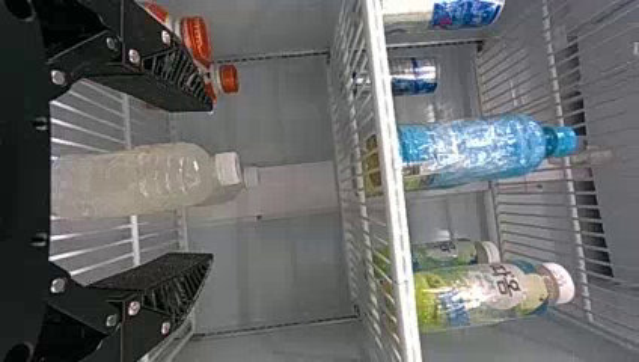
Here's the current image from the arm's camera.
| the spot at pixel (68, 150) range from camera (m) | 0.30 |
| the spot at pixel (427, 294) depth (from camera) (m) | 0.30 |
| straight-line distance the spot at pixel (88, 184) to the spot at pixel (172, 278) (m) | 0.19 |
| spatial distance the spot at pixel (412, 30) to the spot at pixel (427, 294) (m) | 0.25 |
